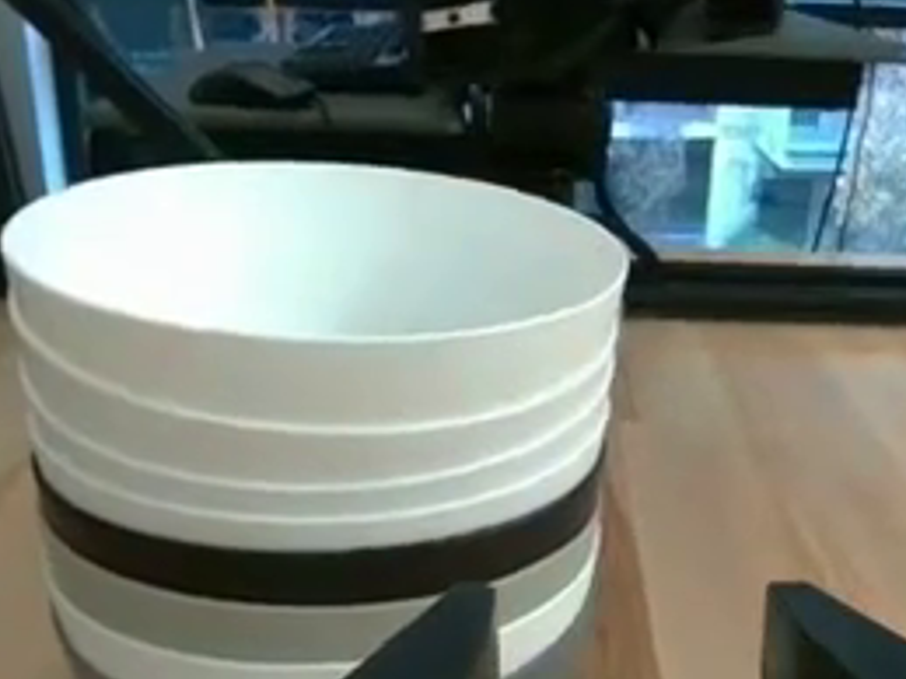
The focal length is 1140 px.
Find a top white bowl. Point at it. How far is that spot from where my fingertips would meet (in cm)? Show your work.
Where the fingertips would meet: at (649, 631), depth ≈ 10.9 cm
Top white bowl: at (264, 292), depth ≈ 35.6 cm
Ahead = object depth − fingertip depth = 35.6 − 10.9 = 24.7 cm
Right of the fingertips ≈ -9.7 cm
Down from the fingertips ≈ -6.4 cm
Distance = √(ahead² + right² + down²) = √(24.7² + (-9.7)² + (-6.4)²) = 27.3 cm
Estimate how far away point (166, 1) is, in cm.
349.1
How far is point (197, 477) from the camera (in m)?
0.241
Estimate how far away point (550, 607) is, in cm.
28.9
